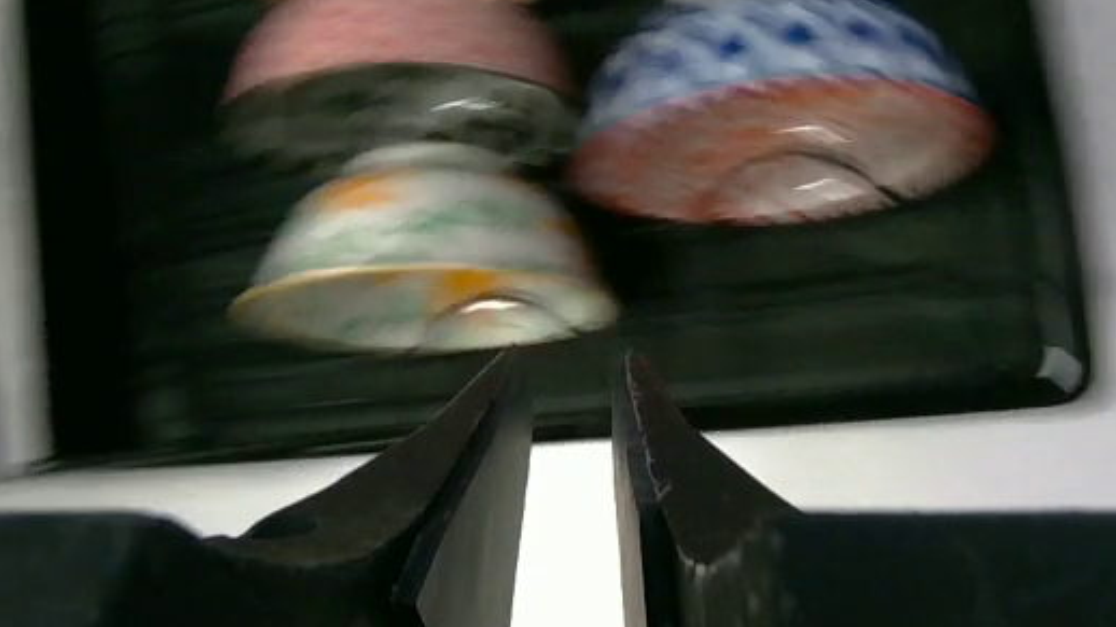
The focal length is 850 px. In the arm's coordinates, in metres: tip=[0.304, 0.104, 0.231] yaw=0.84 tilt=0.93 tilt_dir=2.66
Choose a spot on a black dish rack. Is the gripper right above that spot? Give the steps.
Black dish rack: pixel (942, 302)
Going straight down, the gripper lands at: (755, 316)
Error right in the image ≈ 0.073 m
Error up in the image ≈ 0.007 m
Image right, in the arm's axes = (cos(yaw), sin(yaw)) = (cos(0.84), sin(0.84)) = (0.667, 0.745)
Image up, in the arm's axes = (-sin(yaw), cos(yaw)) = (-0.745, 0.667)
Move = error right * image right + error up * image up = 0.073 * (0.667, 0.745) + 0.007 * (-0.745, 0.667) = (0.043, 0.059) m
Target = tip + move = (0.304, 0.104) + (0.043, 0.059) = (0.347, 0.163) m
Length of the move = sqrt(0.043^2 + 0.059^2) = 0.073 m
Lined up (within 0.02 m)? 0.073 >= 0.02, so no
